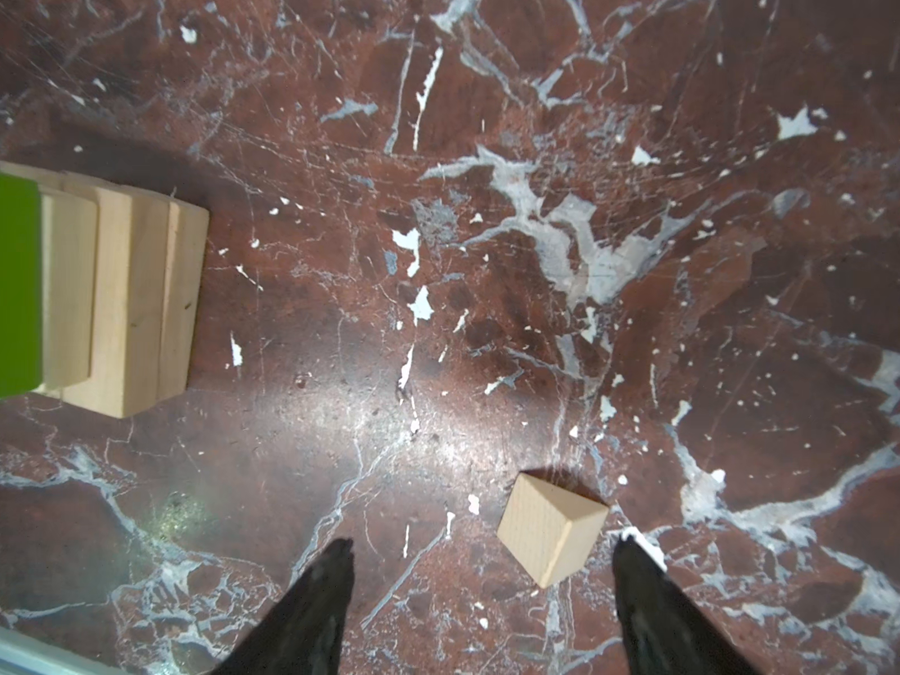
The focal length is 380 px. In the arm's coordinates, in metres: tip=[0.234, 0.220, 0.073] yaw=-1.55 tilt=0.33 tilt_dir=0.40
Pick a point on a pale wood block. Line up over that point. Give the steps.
Pale wood block: pixel (550, 523)
Spot straight below the gripper: (494, 442)
Gap right in the picture ≈ 0.024 m
Gap up in the picture ≈ -0.022 m
Picture right, in the arm's axes = (cos(yaw), sin(yaw)) = (cos(-1.55), sin(-1.55)) = (0.021, -1.000)
Picture up, in the arm's axes = (-sin(yaw), cos(yaw)) = (1.000, 0.021)
Move = gap right × picture right + gap up × picture up = 0.024 × (0.021, -1.000) + (-0.022) × (1.000, 0.021) = (-0.021, -0.024) m
New position = tip + move = (0.234, 0.220) + (-0.021, -0.024) = (0.213, 0.196) m
Distance to move = √((-0.021)² + (-0.024)²) = 0.032 m
Lined up before moving (within 0.02 m)? 0.032 ≥ 0.02, so no
